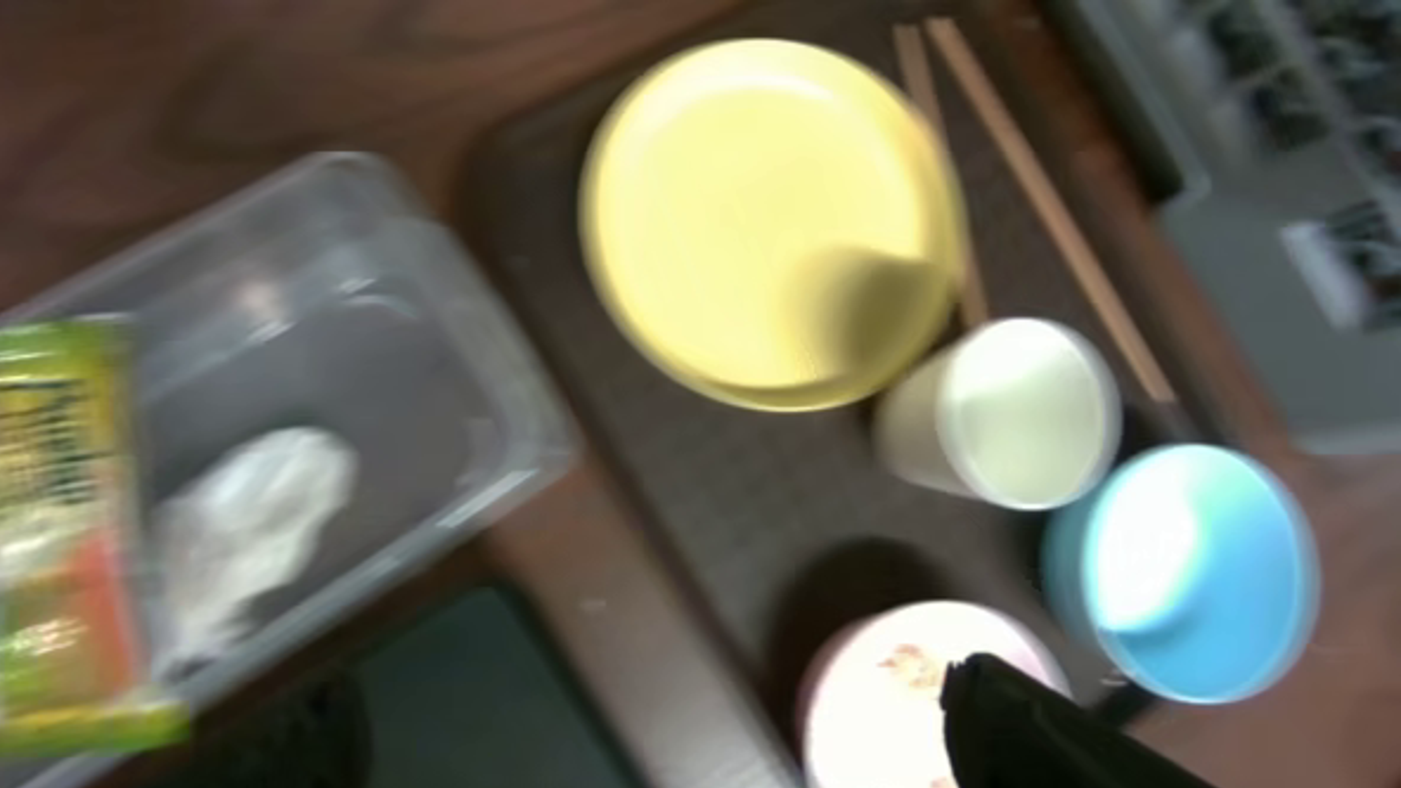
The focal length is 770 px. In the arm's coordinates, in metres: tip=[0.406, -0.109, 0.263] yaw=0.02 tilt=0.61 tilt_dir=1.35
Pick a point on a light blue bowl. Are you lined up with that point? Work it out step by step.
Light blue bowl: pixel (1182, 578)
Spot straight below the gripper: (551, 573)
Offset right in the picture ≈ 0.325 m
Offset up in the picture ≈ -0.004 m
Picture right, in the arm's axes = (cos(yaw), sin(yaw)) = (cos(0.02), sin(0.02)) = (1.000, 0.020)
Picture up, in the arm's axes = (-sin(yaw), cos(yaw)) = (-0.020, 1.000)
Move = offset right · picture right + offset up · picture up = 0.325 · (1.000, 0.020) + (-0.004) · (-0.020, 1.000) = (0.325, 0.003) m
Target = tip + move = (0.406, -0.109) + (0.325, 0.003) = (0.731, -0.106) m
Distance to move = √(0.325² + 0.003²) = 0.325 m
Lined up (within 0.02 m)? 0.325 ≥ 0.02, so no
